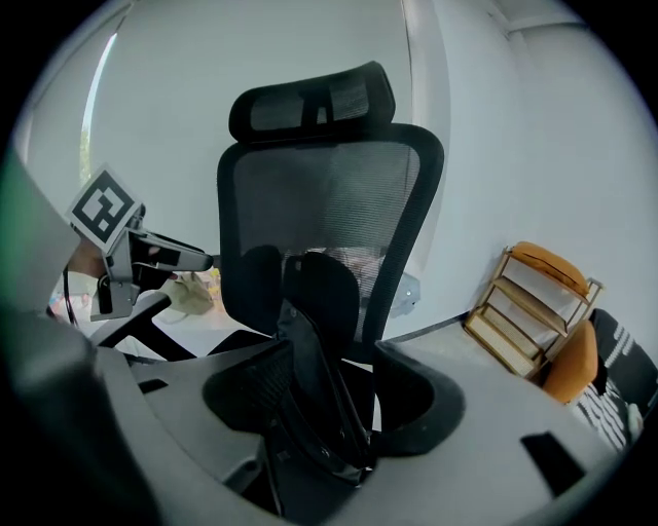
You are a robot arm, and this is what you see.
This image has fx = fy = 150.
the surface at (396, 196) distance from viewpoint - 27.0 cm
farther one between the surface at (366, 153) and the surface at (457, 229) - The surface at (457, 229)
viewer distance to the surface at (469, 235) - 68.9 cm
